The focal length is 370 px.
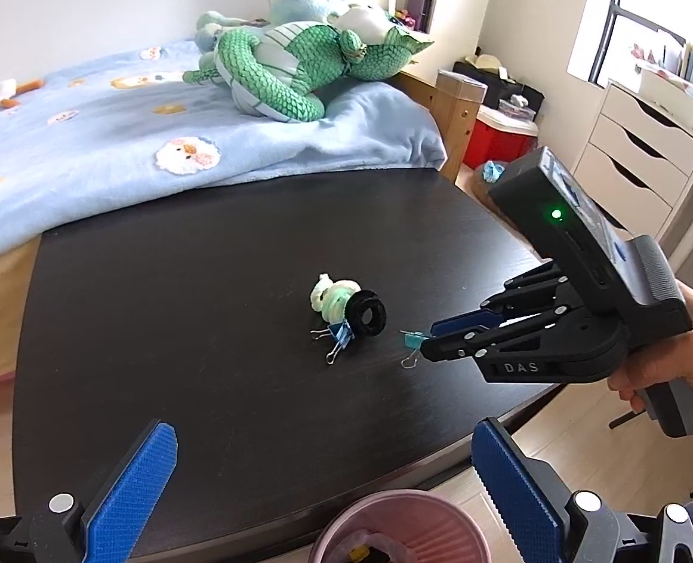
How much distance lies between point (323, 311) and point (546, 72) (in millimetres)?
1796

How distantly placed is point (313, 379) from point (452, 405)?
0.109m

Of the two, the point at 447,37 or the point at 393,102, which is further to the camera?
the point at 447,37

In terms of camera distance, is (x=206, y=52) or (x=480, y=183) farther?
(x=480, y=183)

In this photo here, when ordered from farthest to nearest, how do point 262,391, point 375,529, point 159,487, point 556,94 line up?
point 556,94 → point 375,529 → point 262,391 → point 159,487

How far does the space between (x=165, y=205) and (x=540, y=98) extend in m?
1.736

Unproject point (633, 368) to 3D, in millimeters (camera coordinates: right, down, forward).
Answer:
(157, 41, 151)

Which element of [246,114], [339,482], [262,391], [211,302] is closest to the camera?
[339,482]

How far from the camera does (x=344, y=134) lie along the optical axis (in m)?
0.515

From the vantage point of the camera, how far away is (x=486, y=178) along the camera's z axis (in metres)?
1.371

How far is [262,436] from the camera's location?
22.2 centimetres

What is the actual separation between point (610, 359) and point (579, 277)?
0.136 feet

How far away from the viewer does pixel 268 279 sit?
0.333 m

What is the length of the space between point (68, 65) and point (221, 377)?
4.815ft

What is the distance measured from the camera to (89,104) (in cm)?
65.7

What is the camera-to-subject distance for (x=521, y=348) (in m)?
0.181

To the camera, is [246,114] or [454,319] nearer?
[454,319]

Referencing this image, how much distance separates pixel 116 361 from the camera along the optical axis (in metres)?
0.240

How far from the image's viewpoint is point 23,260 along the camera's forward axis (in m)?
0.336

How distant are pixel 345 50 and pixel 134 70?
840mm

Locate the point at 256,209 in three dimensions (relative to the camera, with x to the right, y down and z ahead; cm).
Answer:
(-10.4, -8.5, 41.5)

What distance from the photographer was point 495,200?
152 mm

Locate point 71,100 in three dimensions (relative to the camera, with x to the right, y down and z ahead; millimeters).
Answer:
(-720, -523, 697)
